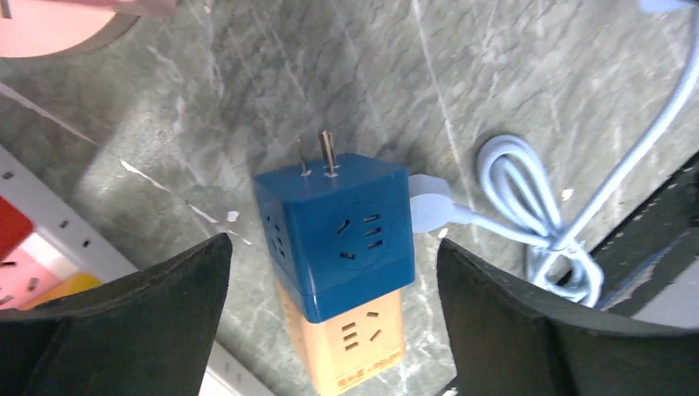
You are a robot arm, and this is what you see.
How far is the surface at (x=96, y=212) from where the picture was taken?
[1] 183 mm
[2] 336 mm
=> 1
From where the camera is, is the surface at (x=99, y=181) the more distant one compared to the surface at (x=241, y=225)?
[1] Yes
[2] No
=> 2
Depth reading at the surface at (x=317, y=139)?
[1] 102 mm
[2] 397 mm
[3] 51 mm
[4] 201 mm
=> 4
